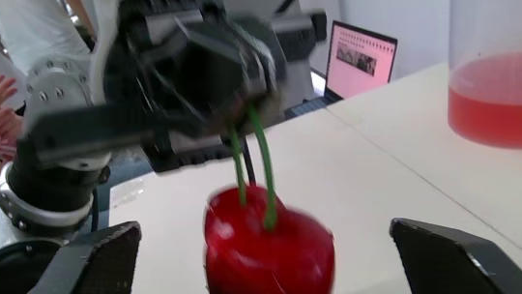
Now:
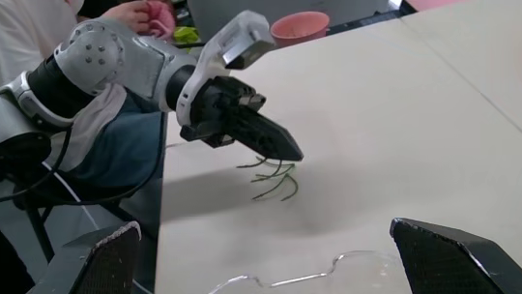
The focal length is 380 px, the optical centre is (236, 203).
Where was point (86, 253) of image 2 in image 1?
on the gripper
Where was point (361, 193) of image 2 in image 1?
hidden
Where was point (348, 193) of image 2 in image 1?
hidden
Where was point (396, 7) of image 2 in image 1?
[321, 93]
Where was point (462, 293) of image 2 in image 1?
on the gripper
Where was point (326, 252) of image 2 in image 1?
out of view
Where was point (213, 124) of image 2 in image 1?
moved
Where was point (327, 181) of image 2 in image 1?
hidden
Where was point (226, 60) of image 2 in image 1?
moved
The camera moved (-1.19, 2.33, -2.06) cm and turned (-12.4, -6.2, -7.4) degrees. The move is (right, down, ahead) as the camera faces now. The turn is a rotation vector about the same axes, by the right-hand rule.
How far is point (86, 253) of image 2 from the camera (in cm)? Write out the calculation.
Same point in image 1: it moves with the camera, so can't triangulate
Estimated depth: about 7.2 cm
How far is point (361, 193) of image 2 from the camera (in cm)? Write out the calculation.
Same point in image 1: hidden, so can't triangulate
Estimated depth: about 38.0 cm
